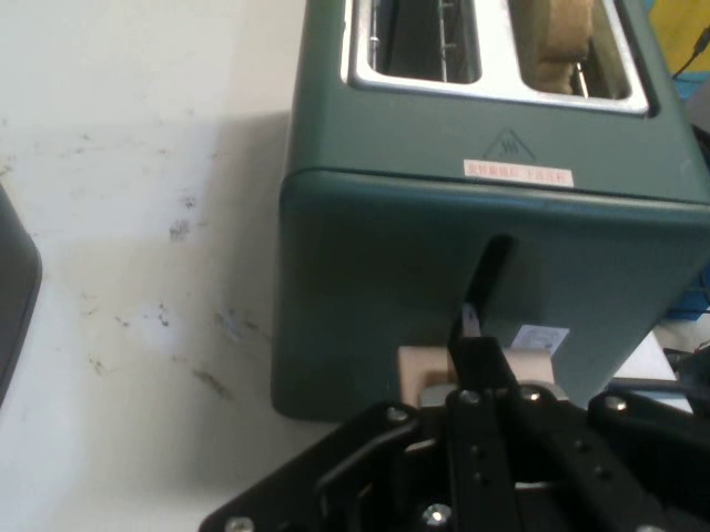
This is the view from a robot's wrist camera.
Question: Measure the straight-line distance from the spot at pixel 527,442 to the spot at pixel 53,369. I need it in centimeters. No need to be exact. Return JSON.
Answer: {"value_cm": 25}

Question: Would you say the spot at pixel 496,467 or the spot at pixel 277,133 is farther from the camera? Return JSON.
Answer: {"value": "spot at pixel 277,133"}

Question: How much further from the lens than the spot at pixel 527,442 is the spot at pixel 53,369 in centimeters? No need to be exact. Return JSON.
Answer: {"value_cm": 18}

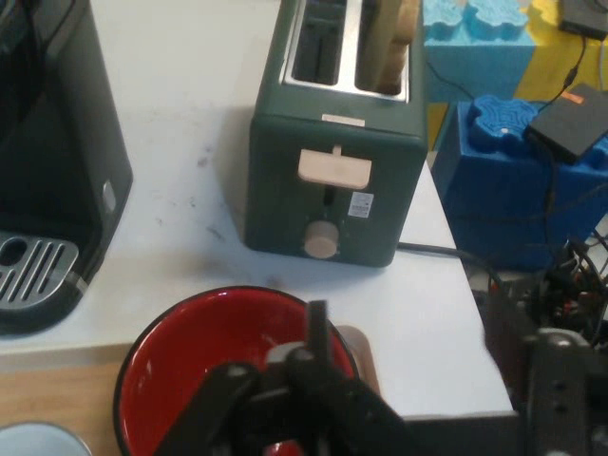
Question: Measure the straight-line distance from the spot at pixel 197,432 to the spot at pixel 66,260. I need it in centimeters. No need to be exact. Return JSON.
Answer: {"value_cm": 39}

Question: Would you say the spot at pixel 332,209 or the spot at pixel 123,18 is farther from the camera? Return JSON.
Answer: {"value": "spot at pixel 123,18"}

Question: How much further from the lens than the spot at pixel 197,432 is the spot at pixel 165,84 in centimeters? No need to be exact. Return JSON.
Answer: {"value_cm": 56}

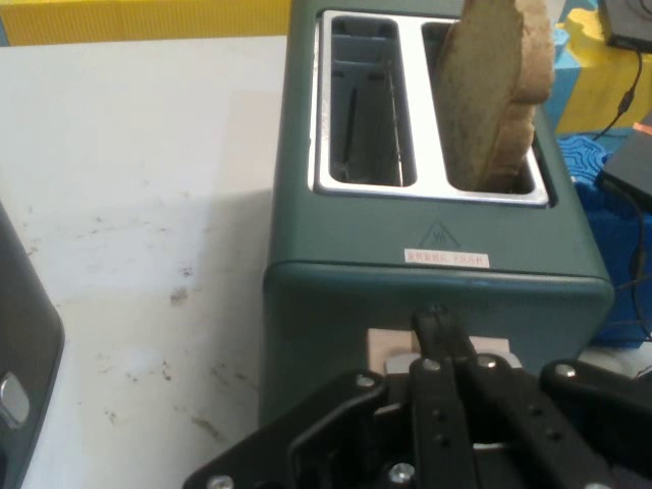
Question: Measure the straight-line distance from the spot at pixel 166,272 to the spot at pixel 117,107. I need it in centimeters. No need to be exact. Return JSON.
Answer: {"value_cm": 20}

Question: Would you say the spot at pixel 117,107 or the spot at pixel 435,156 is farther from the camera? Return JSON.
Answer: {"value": "spot at pixel 117,107"}

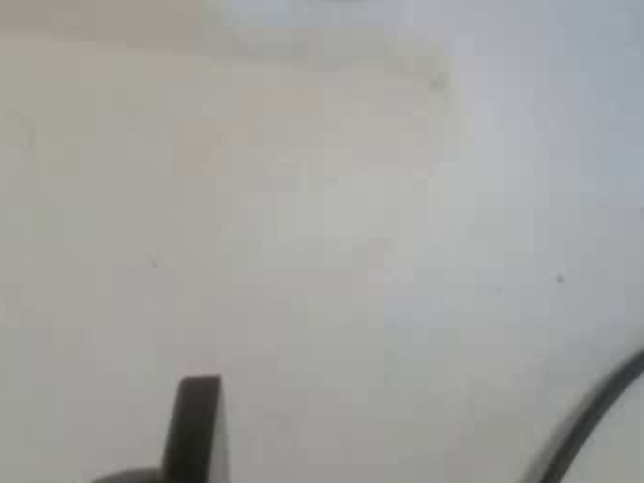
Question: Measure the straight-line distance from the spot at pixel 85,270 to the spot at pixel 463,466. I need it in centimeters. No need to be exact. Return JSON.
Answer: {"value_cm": 12}

